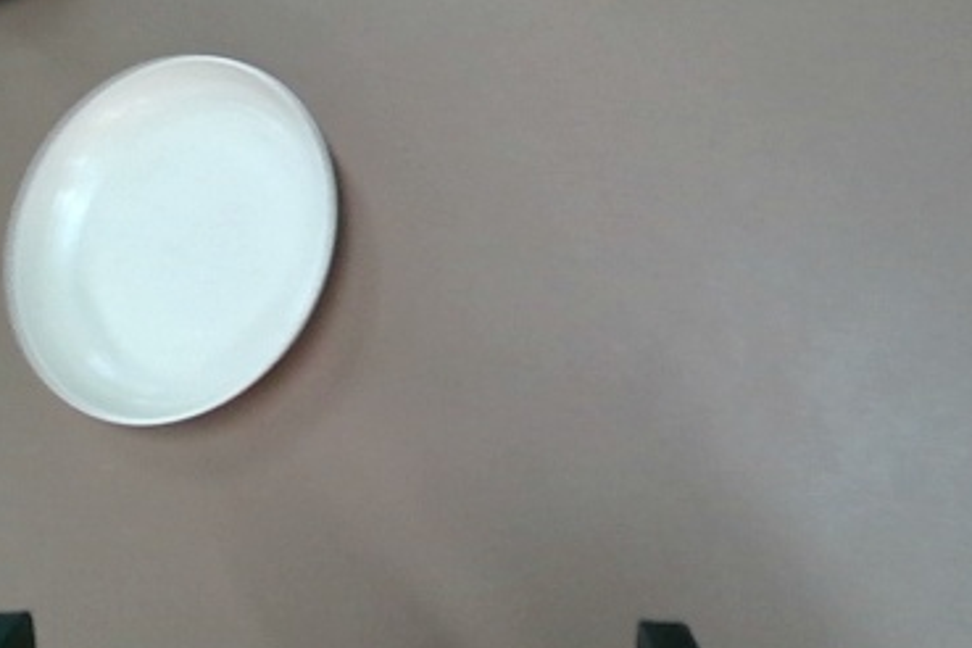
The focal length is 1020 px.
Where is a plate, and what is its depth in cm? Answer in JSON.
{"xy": [175, 214], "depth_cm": 55.1}
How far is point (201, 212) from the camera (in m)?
0.544
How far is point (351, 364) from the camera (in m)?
0.499
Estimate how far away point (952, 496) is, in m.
0.394
